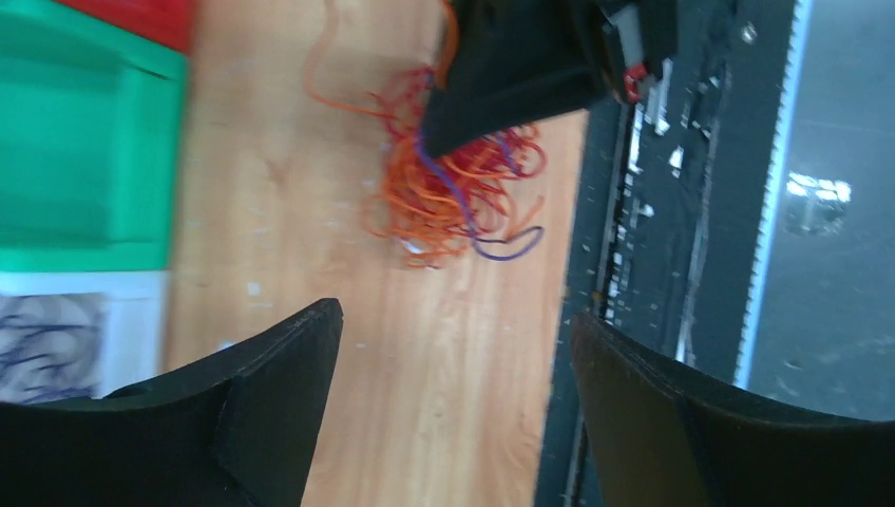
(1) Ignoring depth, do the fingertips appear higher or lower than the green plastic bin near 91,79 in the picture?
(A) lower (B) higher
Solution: A
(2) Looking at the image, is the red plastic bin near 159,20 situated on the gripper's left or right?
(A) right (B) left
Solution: B
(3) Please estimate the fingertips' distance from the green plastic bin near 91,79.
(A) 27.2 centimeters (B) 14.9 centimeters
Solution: A
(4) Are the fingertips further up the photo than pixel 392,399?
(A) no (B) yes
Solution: B
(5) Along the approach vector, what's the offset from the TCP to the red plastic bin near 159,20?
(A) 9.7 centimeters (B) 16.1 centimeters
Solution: B
